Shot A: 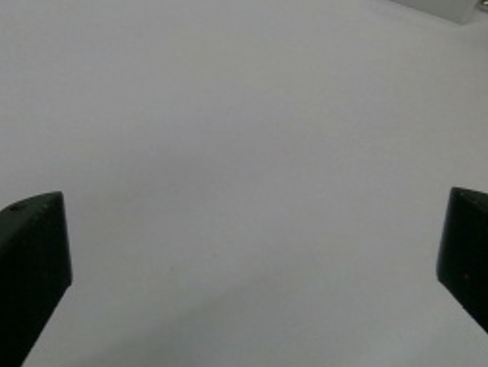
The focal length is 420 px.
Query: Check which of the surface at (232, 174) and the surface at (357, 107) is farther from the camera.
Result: The surface at (357, 107)
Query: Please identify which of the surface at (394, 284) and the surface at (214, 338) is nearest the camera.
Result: The surface at (214, 338)
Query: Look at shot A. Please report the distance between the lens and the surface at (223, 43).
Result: 10.2 inches
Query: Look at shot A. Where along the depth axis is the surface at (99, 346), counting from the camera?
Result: 5.2 inches
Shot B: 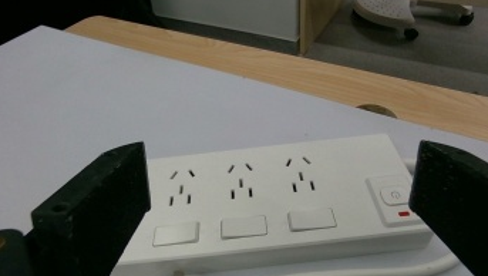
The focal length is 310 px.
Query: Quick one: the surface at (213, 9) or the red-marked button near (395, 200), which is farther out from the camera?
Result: The surface at (213, 9)
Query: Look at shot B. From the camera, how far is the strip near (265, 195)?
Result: 8.5 inches
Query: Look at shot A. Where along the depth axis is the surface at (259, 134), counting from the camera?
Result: 8.3 inches
